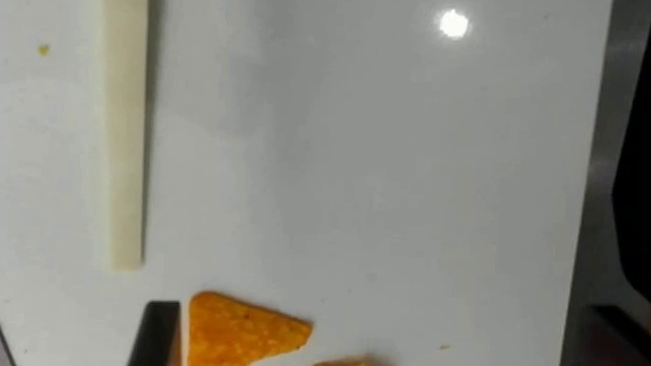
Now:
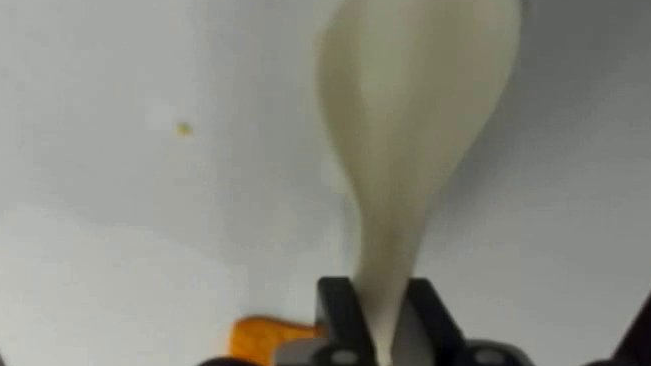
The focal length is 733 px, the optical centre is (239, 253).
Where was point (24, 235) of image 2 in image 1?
[11, 194]
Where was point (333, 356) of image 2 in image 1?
on the gripper
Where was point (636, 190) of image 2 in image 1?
[511, 171]
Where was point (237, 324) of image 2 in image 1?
[191, 296]
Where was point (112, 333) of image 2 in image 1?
[86, 300]
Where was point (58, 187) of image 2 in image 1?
[35, 150]
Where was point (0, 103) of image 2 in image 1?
out of view
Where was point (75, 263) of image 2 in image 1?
[51, 224]
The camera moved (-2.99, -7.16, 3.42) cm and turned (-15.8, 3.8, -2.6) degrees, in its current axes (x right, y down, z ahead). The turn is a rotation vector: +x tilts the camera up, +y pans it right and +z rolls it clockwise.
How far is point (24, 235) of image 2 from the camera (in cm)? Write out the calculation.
Match in image 1: (11, 194)
Lens distortion: small
Corrected for the turn = (11, 194) rotated by (15.8, -3.8, 2.6) degrees = (-53, -37)
Shift in y = -37 - 235 = -272 px
Pixels from centre = -37 - 253 = -290 px
Depth = (focal length * move down - pixels from centre * move ahead) / shift = (733 * (-7.16) - (-290) * 3.42) / (-272) = (-5248.28 - (-991.8)) / (-272) = -4256.48 / (-272) = 15.6 cm
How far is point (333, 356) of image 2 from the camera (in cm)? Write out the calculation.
Match in image 1: it moves with the camera, so can't triangulate
Estimated depth ~ 12.8 cm
